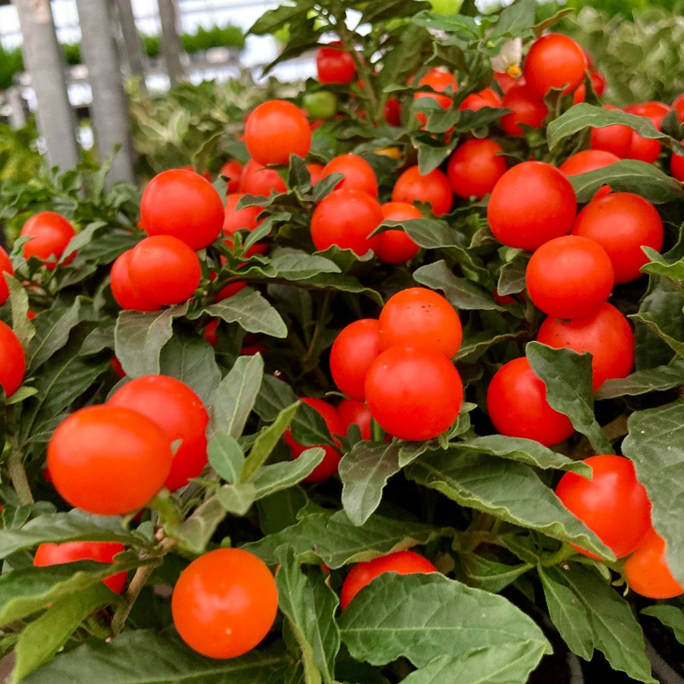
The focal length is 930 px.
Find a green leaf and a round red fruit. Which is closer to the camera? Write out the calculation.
Green leaf: pixel (432, 622), depth ≈ 15.9 cm
Round red fruit: pixel (109, 459), depth ≈ 12.9 cm
Compare the depths: 12.9 < 15.9
Closer to the camera: round red fruit
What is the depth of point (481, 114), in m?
0.229
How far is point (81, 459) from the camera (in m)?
0.130
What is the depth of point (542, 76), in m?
0.226
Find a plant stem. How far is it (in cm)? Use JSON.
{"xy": [139, 586], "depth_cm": 16.0}
